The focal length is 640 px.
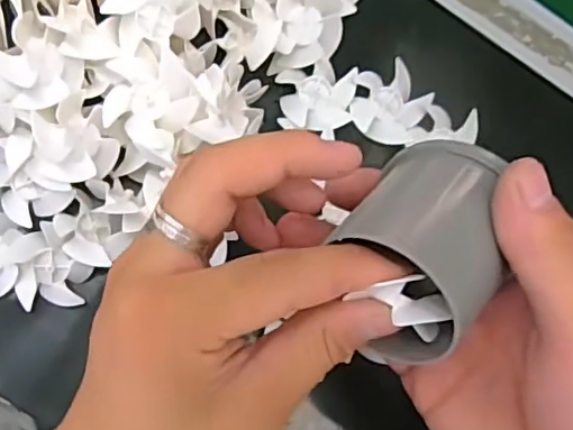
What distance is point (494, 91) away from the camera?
1.230ft

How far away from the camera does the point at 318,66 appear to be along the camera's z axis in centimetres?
34.2

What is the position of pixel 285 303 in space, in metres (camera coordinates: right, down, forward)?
(-0.001, 0.026, 0.185)

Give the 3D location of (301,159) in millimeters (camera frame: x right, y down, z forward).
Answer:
(3, -16, 200)

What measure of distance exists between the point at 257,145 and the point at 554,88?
0.25 metres

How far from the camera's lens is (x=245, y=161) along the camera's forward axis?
0.19 meters

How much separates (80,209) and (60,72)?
6.5 centimetres

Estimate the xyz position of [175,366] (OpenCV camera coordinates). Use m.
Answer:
(-0.032, 0.044, 0.178)

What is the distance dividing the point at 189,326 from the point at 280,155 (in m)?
0.06

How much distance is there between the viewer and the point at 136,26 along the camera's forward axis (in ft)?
0.94

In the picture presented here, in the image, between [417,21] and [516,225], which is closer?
[516,225]

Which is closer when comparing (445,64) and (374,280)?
(374,280)

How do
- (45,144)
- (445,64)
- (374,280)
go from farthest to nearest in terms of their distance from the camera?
(445,64), (45,144), (374,280)

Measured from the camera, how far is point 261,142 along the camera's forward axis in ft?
0.64

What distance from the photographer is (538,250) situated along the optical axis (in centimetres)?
19.3

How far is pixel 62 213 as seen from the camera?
0.30 m

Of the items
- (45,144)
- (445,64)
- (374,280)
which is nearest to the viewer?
(374,280)

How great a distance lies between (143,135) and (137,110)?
11 mm

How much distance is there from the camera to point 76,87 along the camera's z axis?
0.29 meters

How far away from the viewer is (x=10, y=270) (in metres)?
0.30

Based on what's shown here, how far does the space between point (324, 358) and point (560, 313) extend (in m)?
0.07

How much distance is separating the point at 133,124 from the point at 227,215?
11.1 centimetres

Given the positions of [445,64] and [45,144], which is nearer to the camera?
[45,144]
